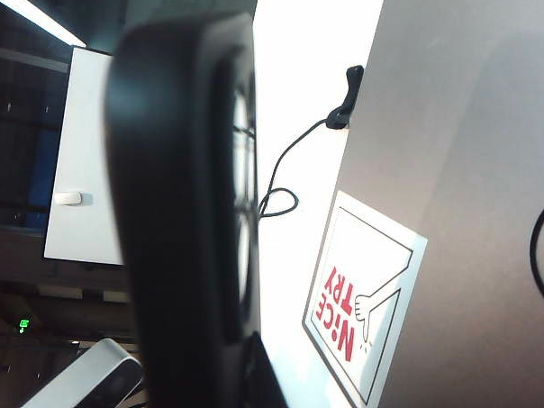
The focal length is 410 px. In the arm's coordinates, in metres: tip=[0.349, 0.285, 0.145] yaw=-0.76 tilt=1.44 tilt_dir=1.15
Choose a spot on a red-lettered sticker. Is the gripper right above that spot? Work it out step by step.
Red-lettered sticker: pixel (364, 299)
Spot straight below the gripper: (519, 389)
Gap right in the image ≈ -0.072 m
Gap up in the image ≈ 0.056 m
Image right, in the arm's axes = (cos(yaw), sin(yaw)) = (cos(-0.76), sin(-0.76)) = (0.725, -0.689)
Image up, in the arm's axes = (-sin(yaw), cos(yaw)) = (0.689, 0.725)
Move = gap right × image right + gap up × image up = -0.072 × (0.725, -0.689) + 0.056 × (0.689, 0.725) = (-0.014, 0.090) m
Target = tip + move = (0.349, 0.285) + (-0.014, 0.090) = (0.335, 0.375) m
Distance to move = √((-0.014)² + 0.090²) = 0.091 m
Lined up (within 0.02 m)? 0.091 ≥ 0.02, so no
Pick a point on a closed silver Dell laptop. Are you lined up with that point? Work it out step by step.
Closed silver Dell laptop: pixel (471, 110)
Spot straight below the gripper: (519, 389)
Gap right in the image ≈ 0.023 m (measured in the arm's xy plane; from this camera angle, the point appears left of the landing spot)
Gap up in the image ≈ 0.095 m
Image right, in the arm's axes = (cos(yaw), sin(yaw)) = (cos(-0.76), sin(-0.76)) = (0.725, -0.689)
Image up, in the arm's axes = (-sin(yaw), cos(yaw)) = (0.689, 0.725)
Move = gap right × image right + gap up × image up = 0.023 × (0.725, -0.689) + 0.095 × (0.689, 0.725) = (0.082, 0.053) m
Target = tip + move = (0.349, 0.285) + (0.082, 0.053) = (0.431, 0.338) m
Distance to move = √(0.082² + 0.053²) = 0.098 m
Lined up (within 0.02 m)? 0.098 ≥ 0.02, so no
